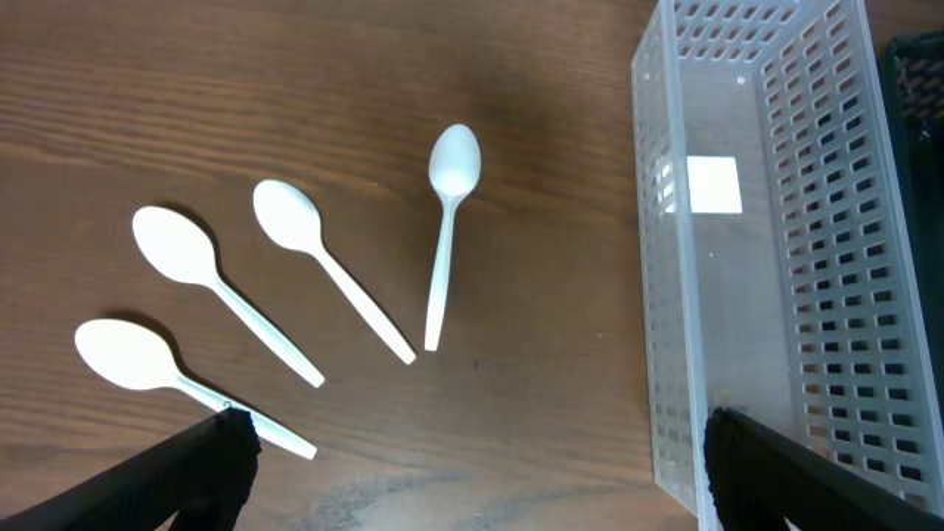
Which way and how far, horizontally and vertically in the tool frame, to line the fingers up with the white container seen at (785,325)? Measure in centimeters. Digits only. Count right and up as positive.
22.3, -11.6
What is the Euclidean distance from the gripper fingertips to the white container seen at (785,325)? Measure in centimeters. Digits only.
33.3
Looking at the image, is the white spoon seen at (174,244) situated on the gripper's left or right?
left
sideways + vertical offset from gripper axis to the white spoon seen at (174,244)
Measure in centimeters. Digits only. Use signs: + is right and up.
-20.5, -5.7
